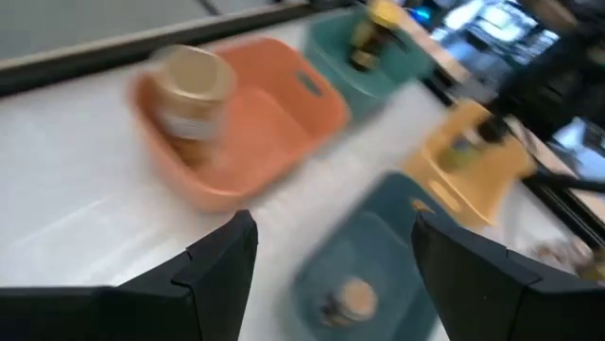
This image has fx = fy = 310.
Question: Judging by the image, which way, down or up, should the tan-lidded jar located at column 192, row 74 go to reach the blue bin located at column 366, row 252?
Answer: Down

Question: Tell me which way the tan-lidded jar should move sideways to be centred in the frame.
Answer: Right

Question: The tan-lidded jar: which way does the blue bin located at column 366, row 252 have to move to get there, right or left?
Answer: Left

